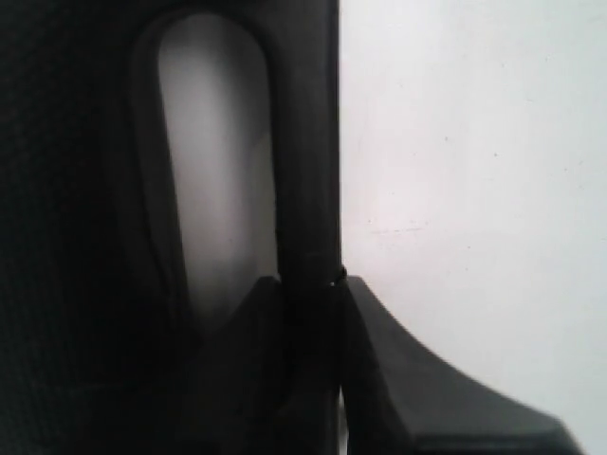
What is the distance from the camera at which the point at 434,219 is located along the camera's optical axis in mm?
147

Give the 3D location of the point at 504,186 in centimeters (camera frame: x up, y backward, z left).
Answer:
(0.7, -14.6, -6.2)

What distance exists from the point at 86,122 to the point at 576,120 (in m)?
0.14

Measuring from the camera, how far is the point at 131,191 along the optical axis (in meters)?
0.11

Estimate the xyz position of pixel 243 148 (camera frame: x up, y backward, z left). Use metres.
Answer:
(0.017, -0.130, 0.016)

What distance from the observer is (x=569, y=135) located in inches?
5.60

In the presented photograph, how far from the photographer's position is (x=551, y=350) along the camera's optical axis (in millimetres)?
173

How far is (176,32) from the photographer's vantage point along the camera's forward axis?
117 millimetres

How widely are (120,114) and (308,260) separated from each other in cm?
5.5

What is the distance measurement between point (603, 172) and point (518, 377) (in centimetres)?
8.1

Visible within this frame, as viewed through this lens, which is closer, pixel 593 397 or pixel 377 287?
pixel 377 287

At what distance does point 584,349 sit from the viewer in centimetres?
17.6

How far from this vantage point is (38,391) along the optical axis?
119mm

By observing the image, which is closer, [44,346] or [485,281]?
[44,346]

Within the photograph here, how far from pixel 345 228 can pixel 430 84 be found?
0.158 ft

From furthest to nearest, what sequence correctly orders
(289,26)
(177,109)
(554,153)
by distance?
1. (554,153)
2. (177,109)
3. (289,26)

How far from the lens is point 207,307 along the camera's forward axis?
14.5 centimetres

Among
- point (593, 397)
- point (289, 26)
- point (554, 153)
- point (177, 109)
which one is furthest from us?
point (593, 397)

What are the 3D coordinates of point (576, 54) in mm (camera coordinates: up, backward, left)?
(43, -133, -77)

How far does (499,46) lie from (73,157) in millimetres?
113

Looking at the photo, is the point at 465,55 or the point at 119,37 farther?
the point at 465,55

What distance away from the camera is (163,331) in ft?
0.41

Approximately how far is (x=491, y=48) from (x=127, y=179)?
102mm
